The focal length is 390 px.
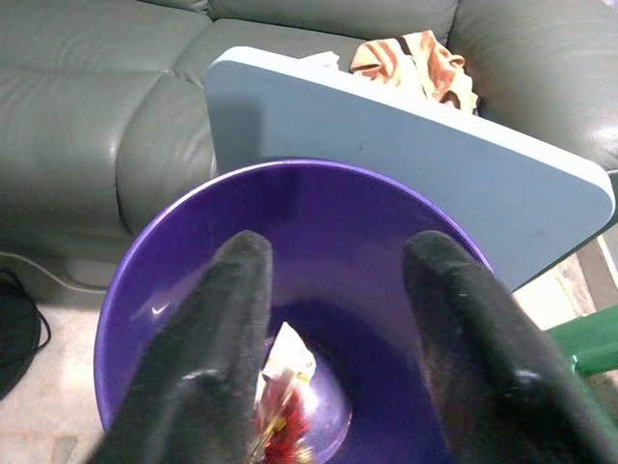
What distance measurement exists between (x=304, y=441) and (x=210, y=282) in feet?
1.652

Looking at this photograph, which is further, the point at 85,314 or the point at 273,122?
the point at 85,314

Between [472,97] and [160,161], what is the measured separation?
513 mm

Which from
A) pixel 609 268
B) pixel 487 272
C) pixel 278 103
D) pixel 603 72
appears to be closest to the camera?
pixel 487 272

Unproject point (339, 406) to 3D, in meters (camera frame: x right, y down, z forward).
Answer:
(0.045, 0.241, 0.527)

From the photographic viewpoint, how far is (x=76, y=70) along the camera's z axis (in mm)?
663

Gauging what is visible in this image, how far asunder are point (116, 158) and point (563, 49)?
2.264 ft

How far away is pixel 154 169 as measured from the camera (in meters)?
0.555

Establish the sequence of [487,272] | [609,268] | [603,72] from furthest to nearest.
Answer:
[609,268] → [603,72] → [487,272]

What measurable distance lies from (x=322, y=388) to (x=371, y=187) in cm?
31.7

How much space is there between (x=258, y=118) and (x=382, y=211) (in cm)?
15.0

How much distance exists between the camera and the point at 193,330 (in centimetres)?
6.2

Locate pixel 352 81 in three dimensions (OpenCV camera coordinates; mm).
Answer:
(40, -126, 339)

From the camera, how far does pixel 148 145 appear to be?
22.12 inches

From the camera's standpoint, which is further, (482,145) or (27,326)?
(27,326)

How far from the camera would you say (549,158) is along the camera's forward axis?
31.5 cm

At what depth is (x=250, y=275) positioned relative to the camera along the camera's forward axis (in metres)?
0.076

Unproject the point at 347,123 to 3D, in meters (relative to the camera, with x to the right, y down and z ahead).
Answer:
(0.037, -0.093, 0.352)

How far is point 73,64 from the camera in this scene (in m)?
0.670

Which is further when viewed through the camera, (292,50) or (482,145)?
(292,50)

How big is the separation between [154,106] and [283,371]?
1.432 ft

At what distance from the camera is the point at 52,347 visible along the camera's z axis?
2.646ft

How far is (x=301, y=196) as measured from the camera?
36.8 cm
